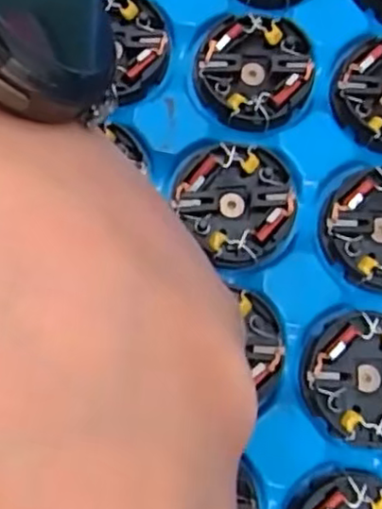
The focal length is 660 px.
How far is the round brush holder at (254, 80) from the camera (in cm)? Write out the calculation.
Edge pixels: (193, 73), (315, 73)
True size ≈ 3.3 cm
Size in the image = 315 - 193 = 122 px
Depth = focal length · true size / size in the image = 660 · 3.3 / 122 = 17.9 cm
